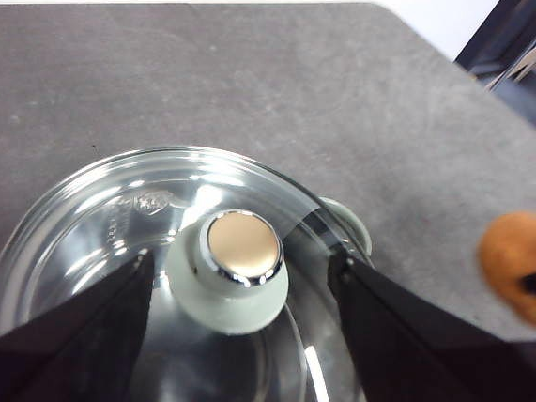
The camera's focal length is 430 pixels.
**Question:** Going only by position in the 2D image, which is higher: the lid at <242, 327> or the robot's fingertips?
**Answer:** The robot's fingertips.

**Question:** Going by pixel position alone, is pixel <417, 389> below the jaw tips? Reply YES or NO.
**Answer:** YES.

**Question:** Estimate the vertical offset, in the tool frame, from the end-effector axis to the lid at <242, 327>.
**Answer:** 0.076 m down.

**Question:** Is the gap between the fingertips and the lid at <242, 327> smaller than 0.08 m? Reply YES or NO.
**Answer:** NO.

